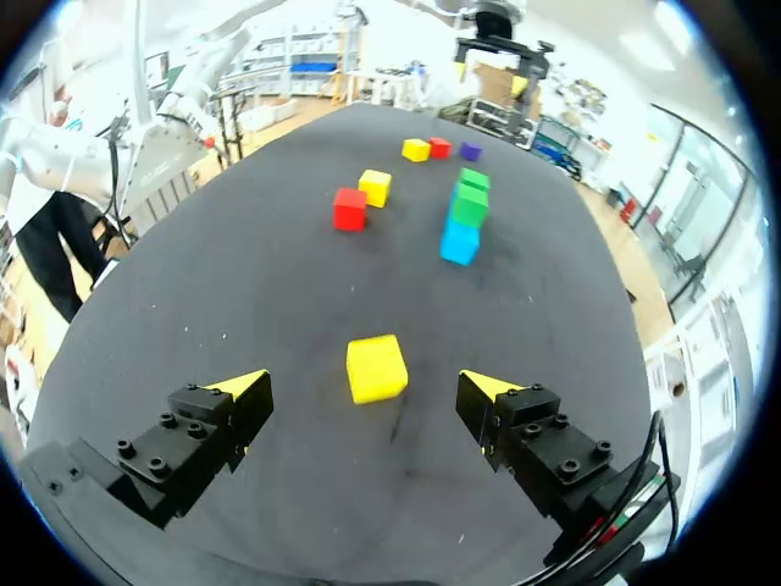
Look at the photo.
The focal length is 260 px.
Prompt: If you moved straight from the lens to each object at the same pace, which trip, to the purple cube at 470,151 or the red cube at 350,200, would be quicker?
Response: the red cube

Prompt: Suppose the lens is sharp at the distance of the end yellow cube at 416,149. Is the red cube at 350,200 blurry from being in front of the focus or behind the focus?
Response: in front of the focus

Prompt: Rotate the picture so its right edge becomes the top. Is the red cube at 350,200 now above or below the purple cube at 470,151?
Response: below

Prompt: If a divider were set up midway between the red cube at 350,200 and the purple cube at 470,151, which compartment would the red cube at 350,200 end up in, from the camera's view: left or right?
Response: left

